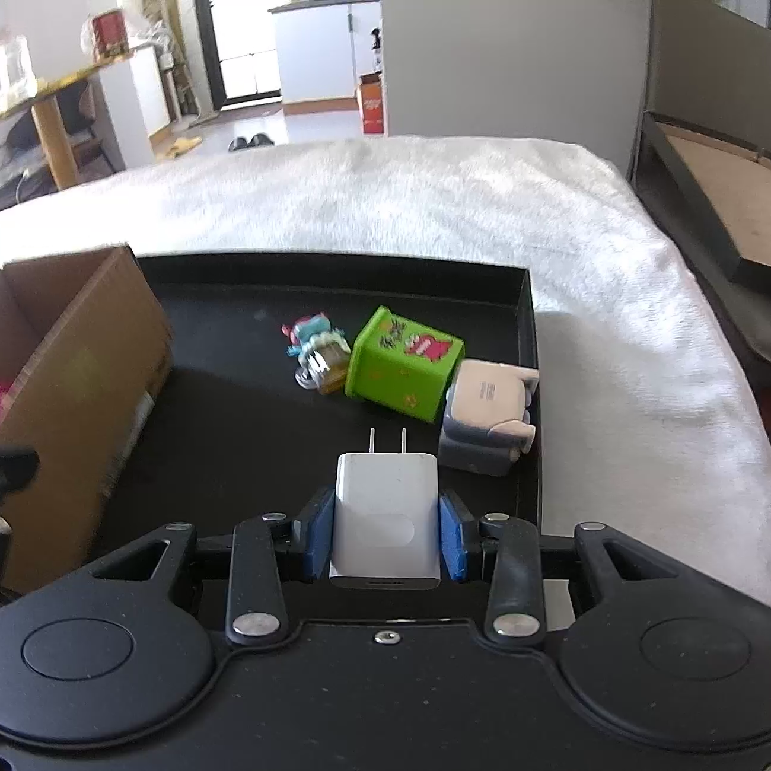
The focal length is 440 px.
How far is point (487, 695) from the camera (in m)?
0.044
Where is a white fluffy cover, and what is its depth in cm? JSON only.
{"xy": [435, 196], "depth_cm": 42.6}
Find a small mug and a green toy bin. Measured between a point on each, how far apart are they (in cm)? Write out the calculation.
Small mug: at (316, 353), depth ≈ 25.1 cm
Green toy bin: at (405, 365), depth ≈ 20.8 cm
Gap across the image ≈ 5.0 cm
Depth gap = 25.1 − 20.8 = 4.3 cm
Total distance = √(gap across the image² + depth gap²) = √(5.0² + 4.3²) = 6.6 cm
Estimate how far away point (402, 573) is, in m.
0.114
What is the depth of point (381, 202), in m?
0.426
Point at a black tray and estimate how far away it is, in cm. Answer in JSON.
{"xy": [233, 416], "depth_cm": 24.6}
